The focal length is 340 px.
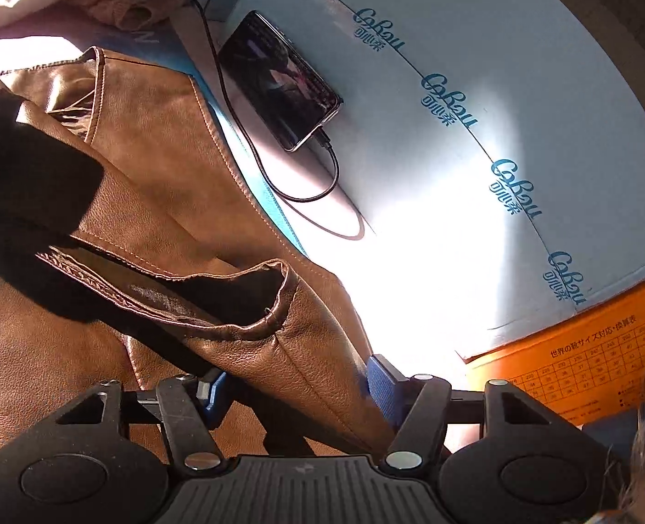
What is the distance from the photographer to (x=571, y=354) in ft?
0.792

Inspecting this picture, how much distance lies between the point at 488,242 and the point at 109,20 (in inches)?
16.92

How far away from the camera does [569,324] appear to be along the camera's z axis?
243 mm

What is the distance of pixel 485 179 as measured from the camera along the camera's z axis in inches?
9.65

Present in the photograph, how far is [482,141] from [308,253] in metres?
0.165

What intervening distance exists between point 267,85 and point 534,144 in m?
0.243

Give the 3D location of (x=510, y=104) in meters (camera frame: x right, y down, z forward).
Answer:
(0.142, -0.119, 0.210)

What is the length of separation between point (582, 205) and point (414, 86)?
163 millimetres

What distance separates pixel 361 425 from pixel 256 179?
20.9cm

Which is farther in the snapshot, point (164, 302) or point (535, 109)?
point (535, 109)

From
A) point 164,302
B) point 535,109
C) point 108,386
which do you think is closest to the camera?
point 108,386

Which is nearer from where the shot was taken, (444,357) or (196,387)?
(196,387)

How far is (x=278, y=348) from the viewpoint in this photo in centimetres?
11.9

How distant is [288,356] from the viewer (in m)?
0.120

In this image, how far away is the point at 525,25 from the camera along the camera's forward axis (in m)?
0.174

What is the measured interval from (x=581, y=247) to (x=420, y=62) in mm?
194

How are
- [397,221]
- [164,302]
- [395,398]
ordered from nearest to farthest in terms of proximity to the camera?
[395,398], [164,302], [397,221]

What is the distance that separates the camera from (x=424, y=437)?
6.1cm

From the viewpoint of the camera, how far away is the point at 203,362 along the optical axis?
0.542ft

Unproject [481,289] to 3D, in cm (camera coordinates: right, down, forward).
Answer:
(14.2, 2.3, 28.3)

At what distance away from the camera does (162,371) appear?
151 millimetres

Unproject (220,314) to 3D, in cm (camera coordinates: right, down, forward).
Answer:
(-4.3, 2.2, 13.9)

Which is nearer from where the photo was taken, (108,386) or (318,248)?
(108,386)
